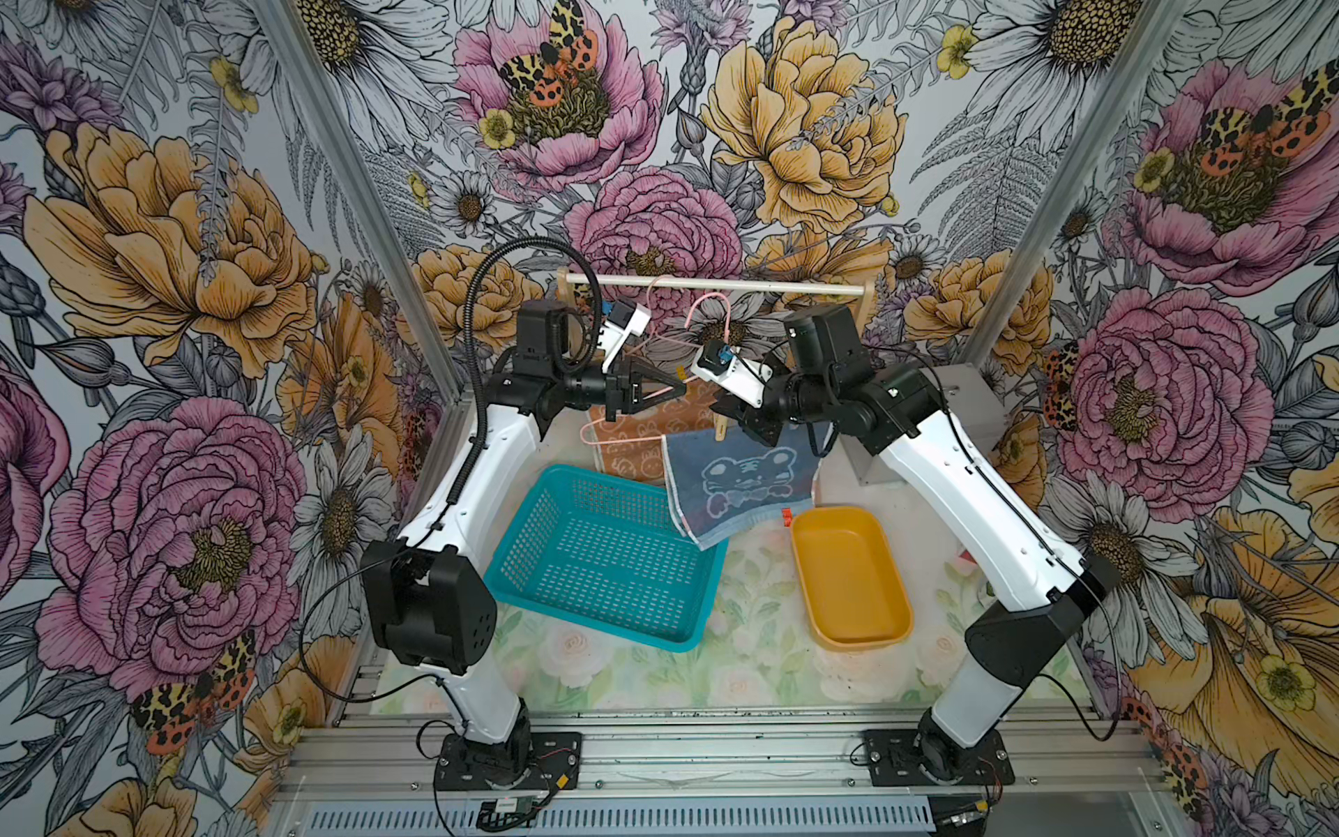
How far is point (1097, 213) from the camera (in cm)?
86.2
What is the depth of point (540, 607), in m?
0.80
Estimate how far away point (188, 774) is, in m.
0.60
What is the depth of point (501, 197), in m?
0.93
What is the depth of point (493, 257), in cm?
54.7
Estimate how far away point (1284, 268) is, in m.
0.60
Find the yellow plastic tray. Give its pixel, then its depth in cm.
(851, 580), 91.5 cm
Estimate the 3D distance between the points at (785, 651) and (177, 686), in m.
0.78
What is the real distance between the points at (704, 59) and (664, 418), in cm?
56.1
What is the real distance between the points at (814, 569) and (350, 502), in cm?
80.4
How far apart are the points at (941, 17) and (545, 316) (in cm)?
70.4
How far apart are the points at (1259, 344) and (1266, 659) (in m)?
0.37
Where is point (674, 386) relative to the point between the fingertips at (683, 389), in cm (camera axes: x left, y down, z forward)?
1.3, -0.3, -0.7
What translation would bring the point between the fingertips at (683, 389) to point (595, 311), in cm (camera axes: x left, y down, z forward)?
10.6, -8.9, -6.1
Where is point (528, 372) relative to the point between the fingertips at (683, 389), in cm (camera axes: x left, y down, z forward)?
18.8, -1.5, -5.8
